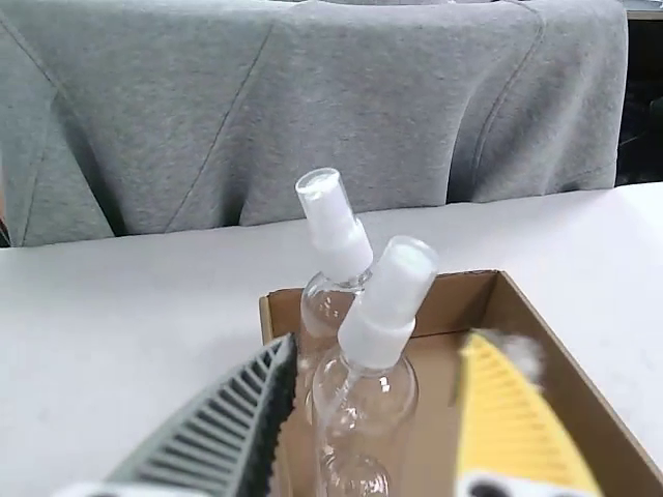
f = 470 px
Q1. Quick one: depth of pixel (x=271, y=148)?
a. 391 mm
b. 893 mm
c. 591 mm
d. 1351 mm
A1. a

Q2. Quick one: depth of pixel (x=60, y=266)?
a. 381 mm
b. 802 mm
A2. a

Q3. Quick one: depth of pixel (x=48, y=184)?
a. 188 mm
b. 379 mm
c. 46 mm
d. 93 mm
A3. b

Q4. Quick one: depth of pixel (x=7, y=26)?
a. 316 mm
b. 162 mm
A4. a

Q5. Quick one: depth of pixel (x=152, y=189)?
a. 403 mm
b. 68 mm
c. 223 mm
d. 123 mm
A5. a

Q6. Quick one: depth of pixel (x=60, y=202)?
a. 112 mm
b. 209 mm
c. 390 mm
d. 60 mm
A6. c

